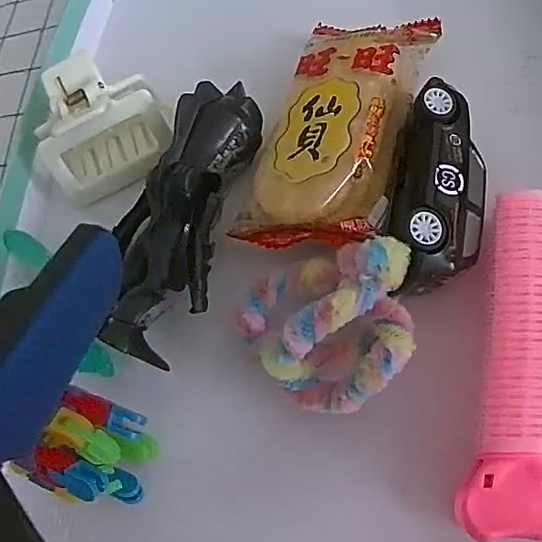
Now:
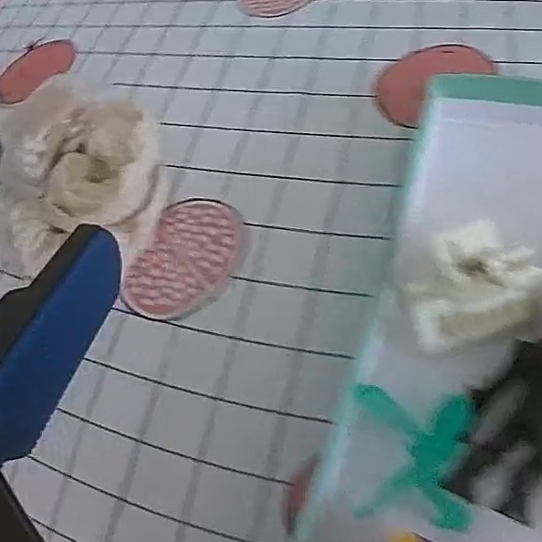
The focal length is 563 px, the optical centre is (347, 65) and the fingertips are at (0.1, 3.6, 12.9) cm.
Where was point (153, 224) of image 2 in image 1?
out of view
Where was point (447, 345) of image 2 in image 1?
[84, 187]
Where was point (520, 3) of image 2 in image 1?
out of view
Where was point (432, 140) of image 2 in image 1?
[88, 9]
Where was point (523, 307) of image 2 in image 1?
[141, 134]
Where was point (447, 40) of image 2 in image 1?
out of view
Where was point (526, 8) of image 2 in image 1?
out of view
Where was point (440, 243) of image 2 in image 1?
[49, 80]
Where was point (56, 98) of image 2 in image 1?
out of view
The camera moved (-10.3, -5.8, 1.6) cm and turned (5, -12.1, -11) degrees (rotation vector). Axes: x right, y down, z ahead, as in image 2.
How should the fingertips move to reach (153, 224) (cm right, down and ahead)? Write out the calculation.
In image 1: out of view, so can't triangulate
Estimated depth ≈ 25.8 cm
Right of the camera ≈ -9.5 cm
Down from the camera ≈ 7.8 cm
From the fingertips = (right, down, depth) − fingertips = (-9.5, 7.8, 25.8) − (0.1, 3.6, 12.9) = (-9.6, 4.2, 12.9) cm
Between the fingers? no
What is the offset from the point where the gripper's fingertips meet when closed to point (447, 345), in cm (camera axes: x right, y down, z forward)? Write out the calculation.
In image 1: (84, 187)
Lens distortion: too large to triangulate
Estimated depth ≈ 20.1 cm
Right of the camera ≈ 4.0 cm
Down from the camera ≈ 11.1 cm
From the fingertips = (right, down, depth) − fingertips = (4.0, 11.1, 20.1) − (0.1, 3.6, 12.9) = (3.9, 7.5, 7.2) cm
Between the fingers? no
